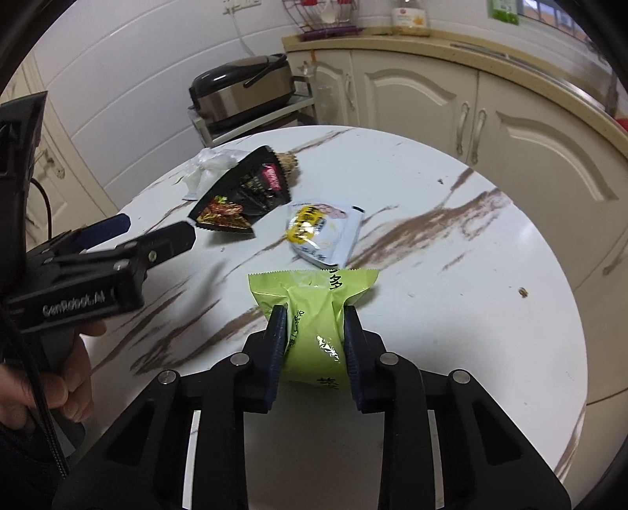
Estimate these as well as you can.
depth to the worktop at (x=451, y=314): 12 centimetres
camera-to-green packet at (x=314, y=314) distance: 11 centimetres
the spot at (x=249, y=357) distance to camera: 8 centimetres
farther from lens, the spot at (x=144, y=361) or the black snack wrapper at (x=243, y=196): The black snack wrapper at (x=243, y=196)
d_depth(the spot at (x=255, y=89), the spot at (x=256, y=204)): 42 centimetres
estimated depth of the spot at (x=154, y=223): 23 centimetres
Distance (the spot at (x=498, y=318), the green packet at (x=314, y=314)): 11 centimetres
